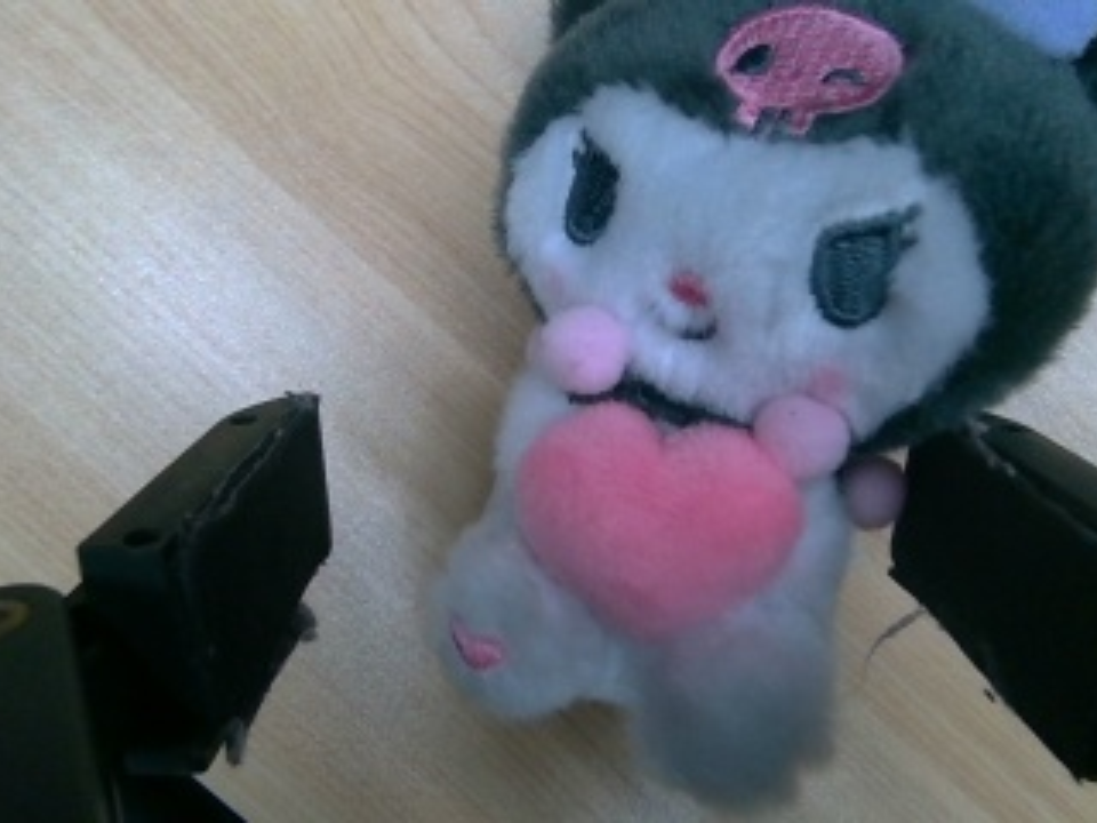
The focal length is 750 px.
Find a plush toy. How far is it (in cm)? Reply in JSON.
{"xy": [697, 447], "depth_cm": 8.6}
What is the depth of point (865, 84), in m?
0.077
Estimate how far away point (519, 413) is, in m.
0.092
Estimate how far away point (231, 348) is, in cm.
13.0
